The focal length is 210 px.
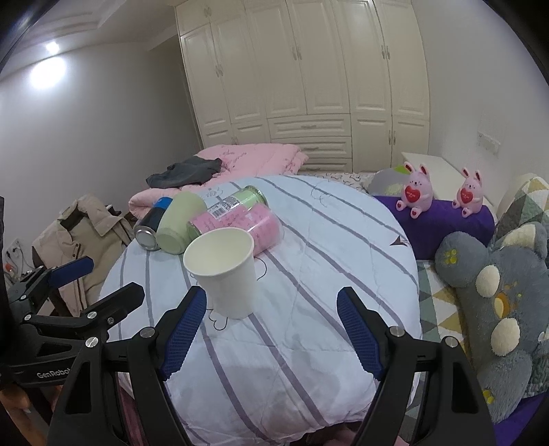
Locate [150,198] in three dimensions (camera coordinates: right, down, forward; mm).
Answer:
(-710, -214, 1092)

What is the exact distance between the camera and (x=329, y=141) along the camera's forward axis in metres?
1.805

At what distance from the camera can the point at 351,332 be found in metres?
0.089

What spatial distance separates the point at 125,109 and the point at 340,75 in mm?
2470

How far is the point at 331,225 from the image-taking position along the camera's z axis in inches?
13.49

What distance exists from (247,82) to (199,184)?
4.353ft

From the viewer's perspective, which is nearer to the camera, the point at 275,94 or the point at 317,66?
the point at 317,66

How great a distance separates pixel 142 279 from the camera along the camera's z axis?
30.2 cm

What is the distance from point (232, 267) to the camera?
0.178m

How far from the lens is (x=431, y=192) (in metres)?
0.506

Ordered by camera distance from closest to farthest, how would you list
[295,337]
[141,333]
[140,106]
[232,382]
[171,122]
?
[141,333] → [232,382] → [295,337] → [140,106] → [171,122]

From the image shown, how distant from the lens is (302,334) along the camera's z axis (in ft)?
0.659

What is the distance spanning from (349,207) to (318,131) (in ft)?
5.585

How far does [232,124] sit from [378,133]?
56.85 inches

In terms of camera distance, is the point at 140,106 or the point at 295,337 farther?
the point at 140,106

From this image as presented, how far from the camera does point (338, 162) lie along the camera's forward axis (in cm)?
190.3

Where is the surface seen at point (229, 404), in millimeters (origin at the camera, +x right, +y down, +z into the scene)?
(-39, 157, 147)

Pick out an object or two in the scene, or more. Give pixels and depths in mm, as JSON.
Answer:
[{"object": "white bedside cabinet", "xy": [436, 172], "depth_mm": 1005}]
